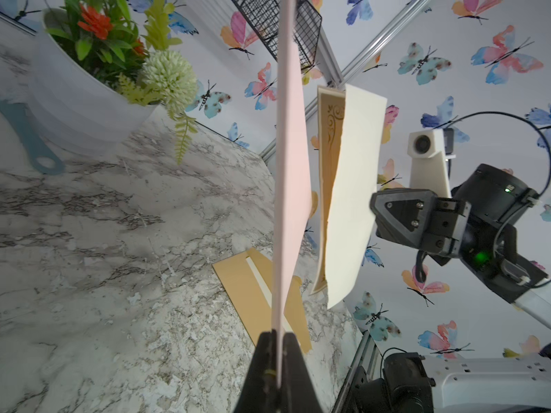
- Estimate the camera's range to pixel <463, 54>. Round it. Don't use digits.
- Sixty-eight centimetres
- Given 20 centimetres, is pixel <489, 283> nearer the camera than that?
- No
- Which one's nearer, pixel <61, 187> or pixel <228, 249>?
- Pixel <61, 187>
- Please tell me the depth of pixel <188, 384> as seen from the camera. Round it. Don't use digits.
- Twenty-six centimetres
